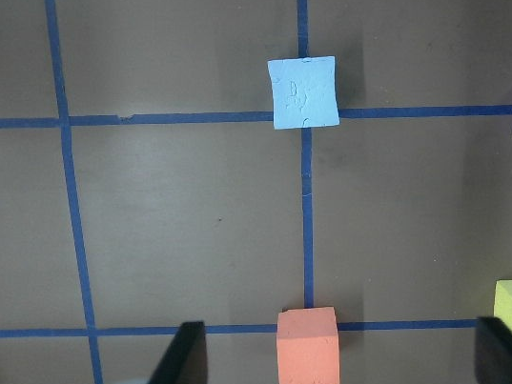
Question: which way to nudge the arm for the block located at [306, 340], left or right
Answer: left

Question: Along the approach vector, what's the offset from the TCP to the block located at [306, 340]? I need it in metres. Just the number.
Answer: 0.262

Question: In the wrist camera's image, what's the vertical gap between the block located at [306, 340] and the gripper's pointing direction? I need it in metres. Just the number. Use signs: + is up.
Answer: -0.140

